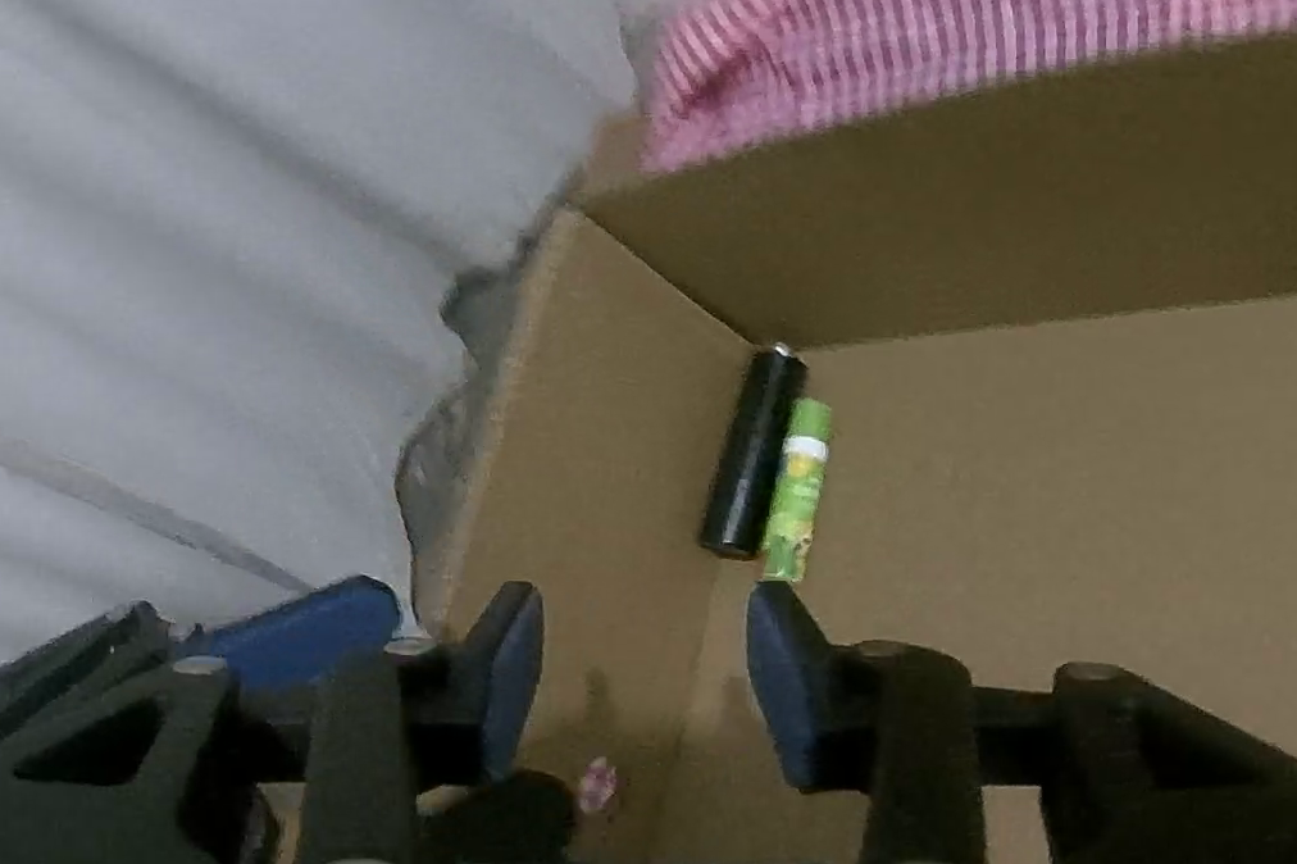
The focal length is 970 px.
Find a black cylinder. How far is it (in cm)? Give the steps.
Position in the image: (737, 508)
Endpoints: (725, 557), (781, 345)
Span in the image = sqrt((781 - 725)**2 + (557 - 345)**2) = 219 px
Actual span ~ 8.5 cm
Distance from the camera = focal length * actual span / span in the image = 970 * 8.5 / 219 = 37.6 cm
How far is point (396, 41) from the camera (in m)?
1.285
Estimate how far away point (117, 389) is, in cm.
105.3
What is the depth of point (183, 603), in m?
1.080
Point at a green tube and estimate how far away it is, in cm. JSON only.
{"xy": [787, 544], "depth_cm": 35.0}
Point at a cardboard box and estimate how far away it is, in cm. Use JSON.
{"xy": [1242, 376], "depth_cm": 26.3}
